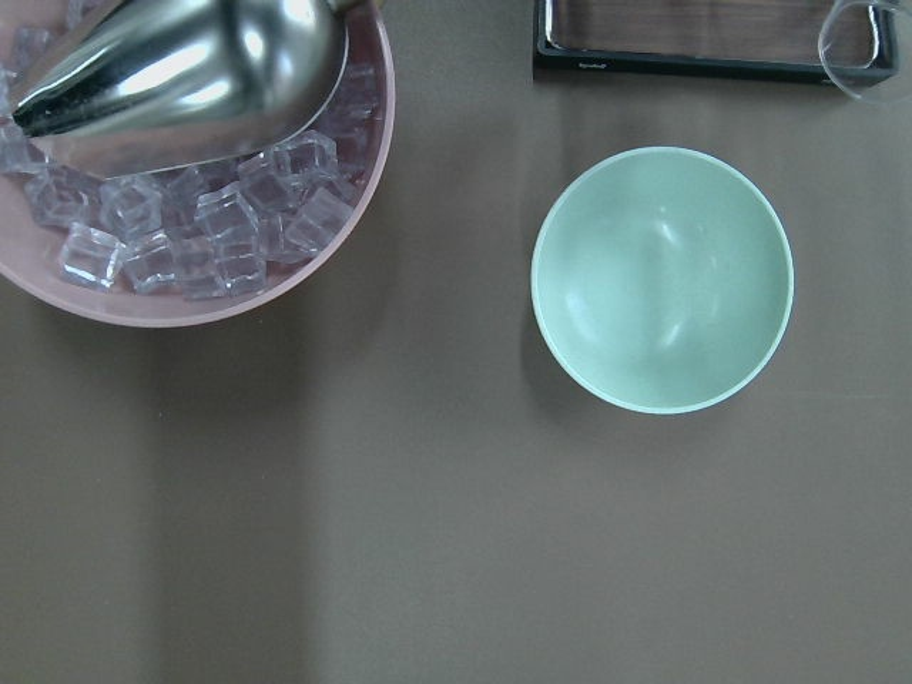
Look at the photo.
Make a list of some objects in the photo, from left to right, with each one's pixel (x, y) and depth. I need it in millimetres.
- clear ice cube: [17, 156], 307 mm
- pink bowl: [29, 251], 298 mm
- clear ice cube: [30, 43], 303 mm
- clear ice cube: [57, 197], 311 mm
- clear ice cube: [89, 257], 306 mm
- clear ice cube: [131, 207], 311 mm
- metal ice scoop: [138, 86], 273 mm
- clear ice cube: [148, 261], 318 mm
- clear ice cube: [181, 191], 313 mm
- clear ice cube: [198, 275], 322 mm
- clear ice cube: [224, 215], 316 mm
- clear ice cube: [242, 268], 322 mm
- clear ice cube: [261, 183], 311 mm
- clear ice cube: [274, 245], 318 mm
- clear ice cube: [308, 153], 309 mm
- clear ice cube: [314, 227], 310 mm
- light green bowl: [663, 280], 379 mm
- black digital scale: [740, 39], 390 mm
- clear glass cup: [865, 46], 385 mm

